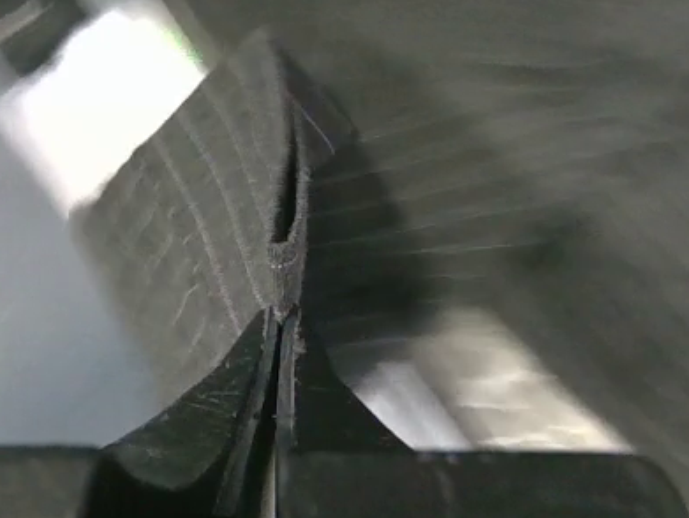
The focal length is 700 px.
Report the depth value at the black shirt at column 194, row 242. It's about 0.271 m away.
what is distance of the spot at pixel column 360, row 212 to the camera 0.283 m.
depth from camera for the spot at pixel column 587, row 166 The camera is 0.250 m from the spot at pixel column 587, row 166.
